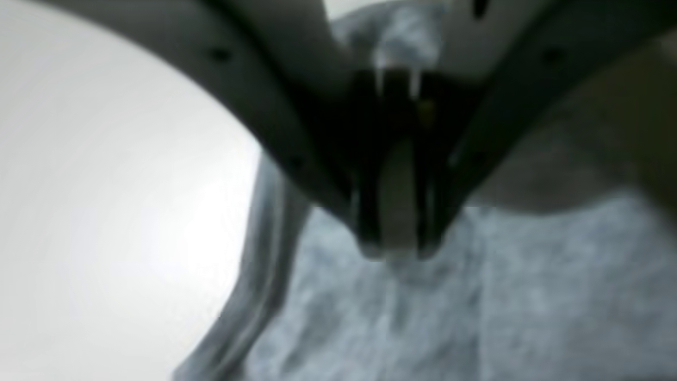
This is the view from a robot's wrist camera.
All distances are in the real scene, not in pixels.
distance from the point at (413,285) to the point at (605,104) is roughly 9 cm
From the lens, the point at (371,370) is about 18 cm away.
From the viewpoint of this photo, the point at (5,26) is 30 cm away.
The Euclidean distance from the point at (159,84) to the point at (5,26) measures 13 cm.
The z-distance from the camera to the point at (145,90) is 25 cm.
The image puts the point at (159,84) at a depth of 25 cm.
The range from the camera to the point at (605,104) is 14 cm.
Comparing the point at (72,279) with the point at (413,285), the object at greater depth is the point at (72,279).
